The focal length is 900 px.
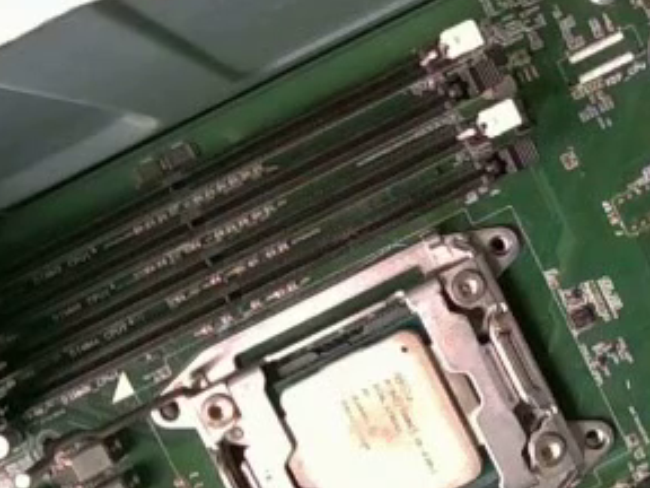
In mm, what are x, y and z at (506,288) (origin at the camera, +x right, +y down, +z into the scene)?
(47, 11, 226)

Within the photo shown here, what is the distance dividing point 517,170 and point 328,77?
0.053m

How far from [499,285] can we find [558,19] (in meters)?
0.069

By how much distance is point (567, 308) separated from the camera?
0.737 feet

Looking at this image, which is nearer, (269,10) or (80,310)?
(269,10)

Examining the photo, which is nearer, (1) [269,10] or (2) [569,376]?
(1) [269,10]

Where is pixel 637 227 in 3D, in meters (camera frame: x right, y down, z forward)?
(0.080, -0.004, 0.221)

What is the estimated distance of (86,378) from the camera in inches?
9.30

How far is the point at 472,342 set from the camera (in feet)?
0.724

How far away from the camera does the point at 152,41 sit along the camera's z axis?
0.149 m

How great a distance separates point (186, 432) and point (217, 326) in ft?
0.094

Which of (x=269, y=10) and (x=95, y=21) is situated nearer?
(x=95, y=21)

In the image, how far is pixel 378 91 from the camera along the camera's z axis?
0.726 ft

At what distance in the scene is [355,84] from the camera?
222 mm

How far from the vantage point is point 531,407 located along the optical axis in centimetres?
22.4

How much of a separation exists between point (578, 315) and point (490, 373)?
0.090 feet

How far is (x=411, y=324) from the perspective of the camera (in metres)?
0.225

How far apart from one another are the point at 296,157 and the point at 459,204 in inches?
1.68

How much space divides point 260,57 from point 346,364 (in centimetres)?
7.8

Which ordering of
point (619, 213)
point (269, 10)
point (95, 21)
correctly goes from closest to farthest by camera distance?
point (95, 21), point (269, 10), point (619, 213)

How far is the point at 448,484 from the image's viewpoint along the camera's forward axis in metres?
0.224

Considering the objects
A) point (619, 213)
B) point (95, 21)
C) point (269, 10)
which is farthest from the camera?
point (619, 213)

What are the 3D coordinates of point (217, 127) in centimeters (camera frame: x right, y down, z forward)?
(-2.6, -2.9, 22.8)
